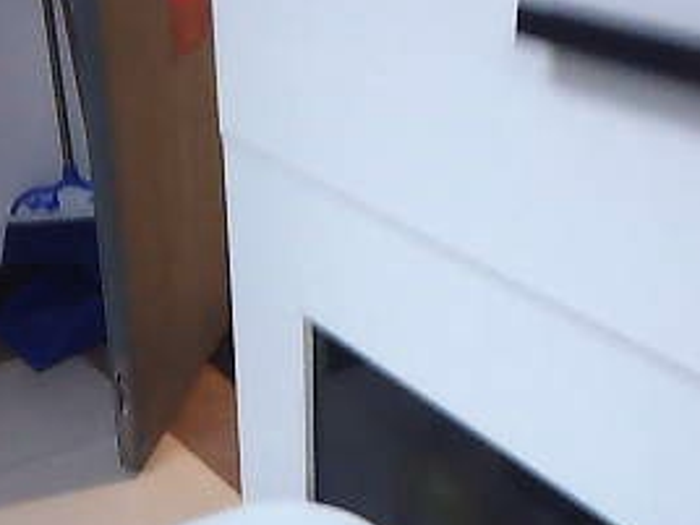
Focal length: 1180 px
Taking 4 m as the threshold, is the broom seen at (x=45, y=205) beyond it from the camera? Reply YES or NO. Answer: NO
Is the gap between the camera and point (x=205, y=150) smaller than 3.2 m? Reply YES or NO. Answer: YES
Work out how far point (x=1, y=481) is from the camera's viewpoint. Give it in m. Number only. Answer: 1.87
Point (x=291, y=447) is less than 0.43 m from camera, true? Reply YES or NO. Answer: NO
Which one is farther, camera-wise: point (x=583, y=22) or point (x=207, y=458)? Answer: point (x=207, y=458)
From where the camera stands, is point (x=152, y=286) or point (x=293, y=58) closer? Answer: point (x=293, y=58)
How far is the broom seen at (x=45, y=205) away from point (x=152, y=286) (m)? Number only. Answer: 0.50
